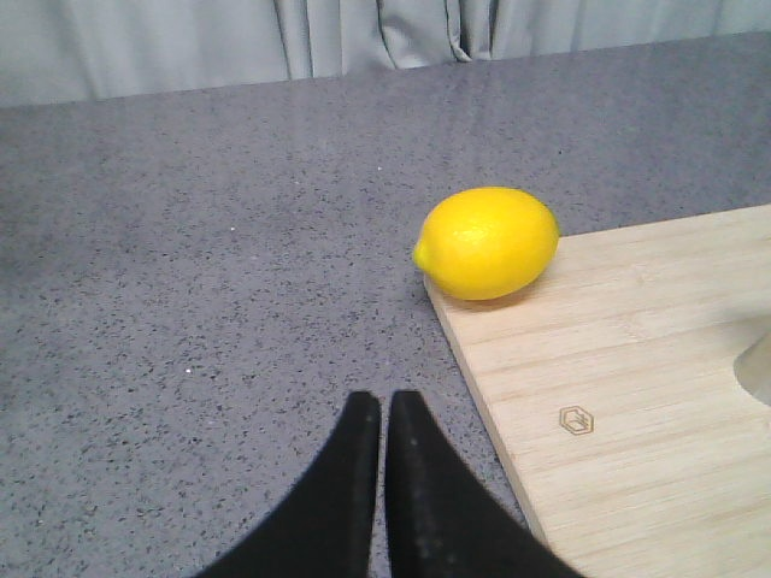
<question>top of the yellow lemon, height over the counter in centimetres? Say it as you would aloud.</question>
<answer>eight centimetres</answer>
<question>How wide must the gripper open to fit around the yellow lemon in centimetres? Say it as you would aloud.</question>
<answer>eight centimetres</answer>
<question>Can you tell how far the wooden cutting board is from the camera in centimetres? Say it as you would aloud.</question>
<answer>thirty centimetres</answer>
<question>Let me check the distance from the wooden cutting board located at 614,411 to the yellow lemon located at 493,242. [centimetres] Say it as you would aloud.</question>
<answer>eleven centimetres</answer>
